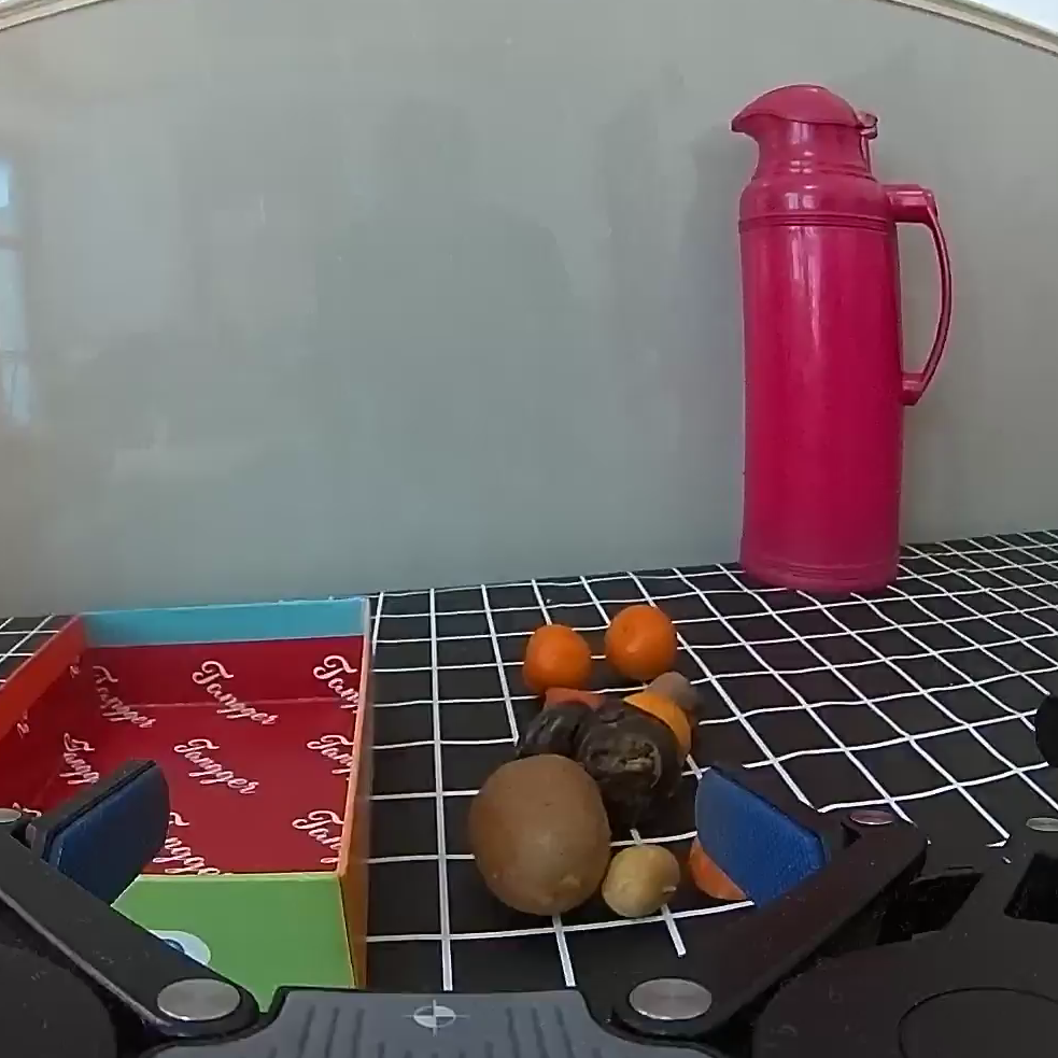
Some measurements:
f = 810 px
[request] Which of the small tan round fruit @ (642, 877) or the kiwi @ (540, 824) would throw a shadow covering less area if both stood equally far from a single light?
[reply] The small tan round fruit
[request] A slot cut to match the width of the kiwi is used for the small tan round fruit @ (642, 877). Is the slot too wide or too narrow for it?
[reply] Too wide
